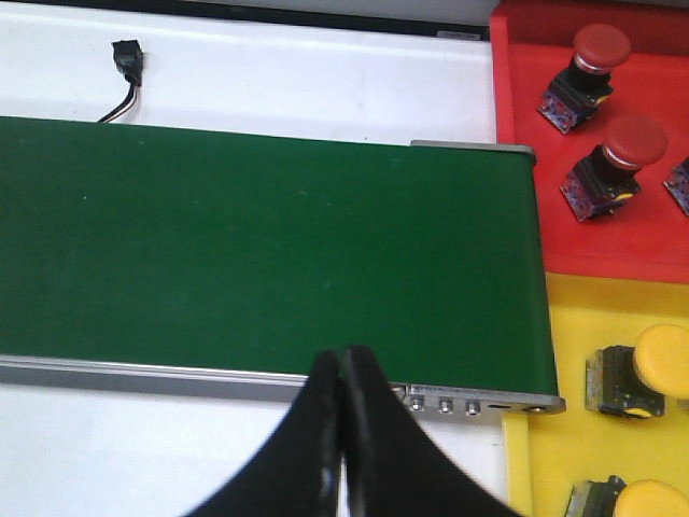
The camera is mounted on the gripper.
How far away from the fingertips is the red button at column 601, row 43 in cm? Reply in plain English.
That's about 34.6 centimetres.
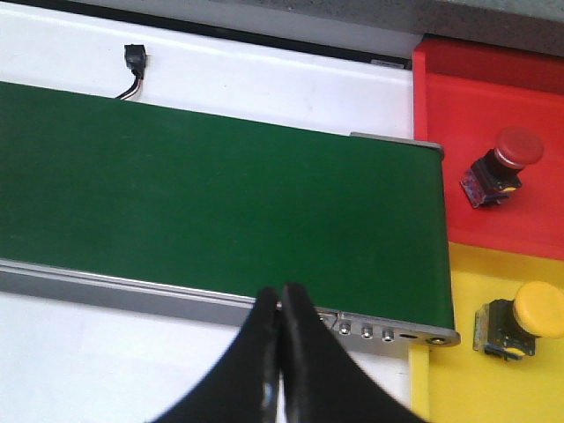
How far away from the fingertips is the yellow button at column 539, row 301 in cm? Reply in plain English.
That's about 24.1 centimetres.
